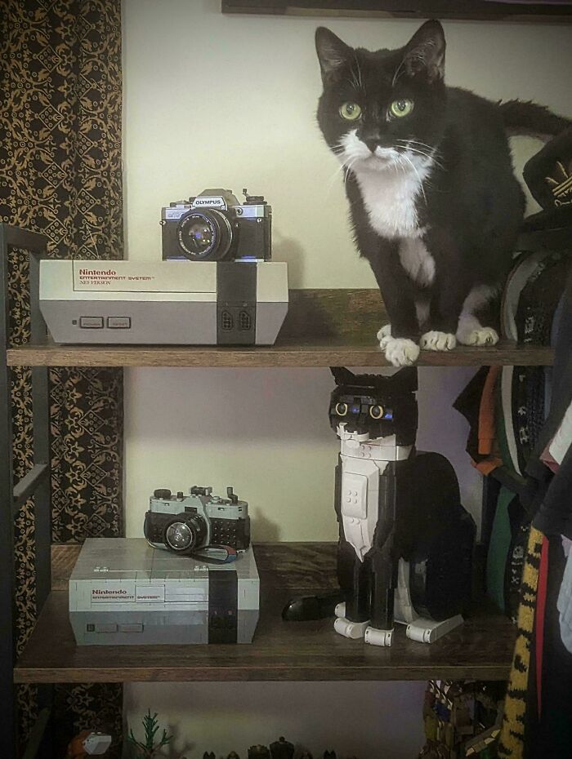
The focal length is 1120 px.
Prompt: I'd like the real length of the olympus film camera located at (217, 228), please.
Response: 0.12 metres

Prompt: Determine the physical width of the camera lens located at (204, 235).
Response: 0.06 metres

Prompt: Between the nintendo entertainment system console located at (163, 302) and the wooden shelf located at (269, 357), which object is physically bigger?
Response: the wooden shelf

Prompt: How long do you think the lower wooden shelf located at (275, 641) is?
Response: 0.56 metres

